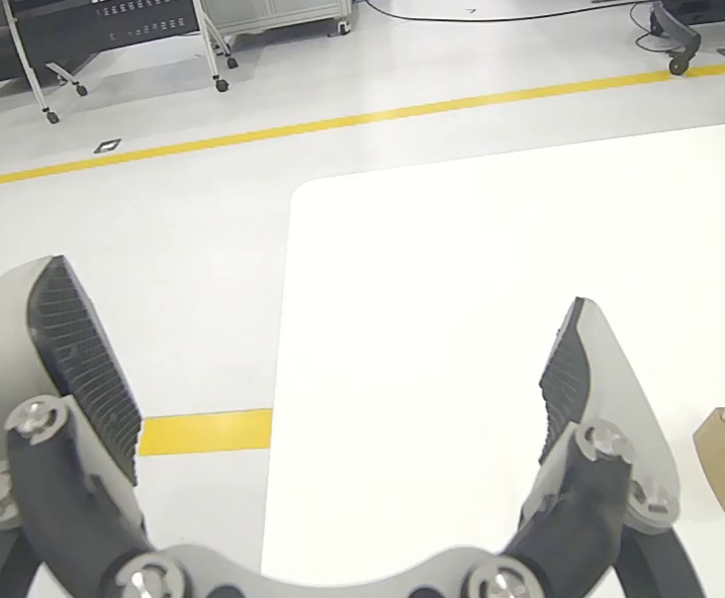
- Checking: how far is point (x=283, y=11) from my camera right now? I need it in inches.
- About 120.1 inches
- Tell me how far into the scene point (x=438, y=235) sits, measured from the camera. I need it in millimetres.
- About 423 millimetres
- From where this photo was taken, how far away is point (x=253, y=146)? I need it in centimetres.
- About 219.2 centimetres
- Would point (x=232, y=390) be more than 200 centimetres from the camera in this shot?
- No
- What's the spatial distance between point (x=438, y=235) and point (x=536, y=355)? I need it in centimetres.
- About 13.8 centimetres
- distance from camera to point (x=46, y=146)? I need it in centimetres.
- About 255.4 centimetres
